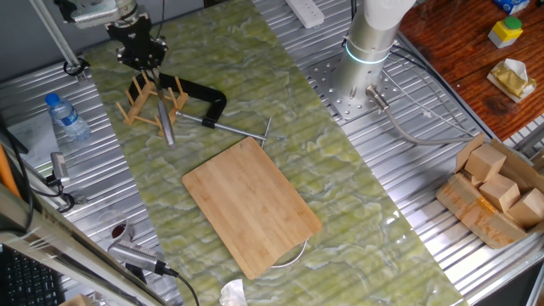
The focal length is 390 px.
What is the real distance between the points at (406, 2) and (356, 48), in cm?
19.0
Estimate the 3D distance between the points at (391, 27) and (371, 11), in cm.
7.7
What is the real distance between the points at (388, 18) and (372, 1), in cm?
6.5
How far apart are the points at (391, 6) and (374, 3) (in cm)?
4.0
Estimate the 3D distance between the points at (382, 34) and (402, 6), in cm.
9.6
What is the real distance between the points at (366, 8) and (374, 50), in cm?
13.6
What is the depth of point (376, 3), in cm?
90.3
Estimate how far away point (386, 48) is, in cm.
104.3
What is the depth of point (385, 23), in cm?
95.4
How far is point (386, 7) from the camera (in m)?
0.908
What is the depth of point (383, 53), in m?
1.058
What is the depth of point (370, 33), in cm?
99.3
